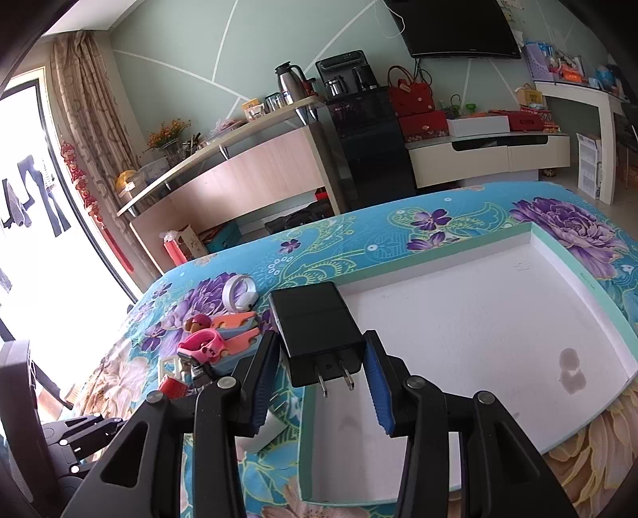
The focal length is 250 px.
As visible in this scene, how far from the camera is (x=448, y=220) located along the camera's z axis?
1.091ft

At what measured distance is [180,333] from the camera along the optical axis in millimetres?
359

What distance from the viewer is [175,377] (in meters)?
0.245

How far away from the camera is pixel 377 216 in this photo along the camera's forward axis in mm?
413

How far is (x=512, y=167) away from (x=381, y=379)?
1649 millimetres

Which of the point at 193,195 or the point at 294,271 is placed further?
the point at 193,195

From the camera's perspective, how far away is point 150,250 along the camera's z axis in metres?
1.329

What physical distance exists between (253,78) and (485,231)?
5.605 ft

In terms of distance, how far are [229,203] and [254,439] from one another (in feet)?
5.436

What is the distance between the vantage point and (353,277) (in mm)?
280

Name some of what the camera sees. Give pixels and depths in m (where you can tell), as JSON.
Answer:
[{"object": "black plug adapter", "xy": [315, 331], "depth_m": 0.116}, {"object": "shallow teal-rimmed tray", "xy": [590, 295]}]

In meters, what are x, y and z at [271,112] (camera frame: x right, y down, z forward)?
(-0.186, -0.652, 0.821)

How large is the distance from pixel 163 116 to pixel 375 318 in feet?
6.966

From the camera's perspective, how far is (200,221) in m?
1.686

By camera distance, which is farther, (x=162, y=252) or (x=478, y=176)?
(x=162, y=252)

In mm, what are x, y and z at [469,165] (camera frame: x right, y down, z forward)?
(856, -613, 1093)

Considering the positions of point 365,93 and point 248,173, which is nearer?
point 365,93

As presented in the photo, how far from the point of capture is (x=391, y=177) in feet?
3.951
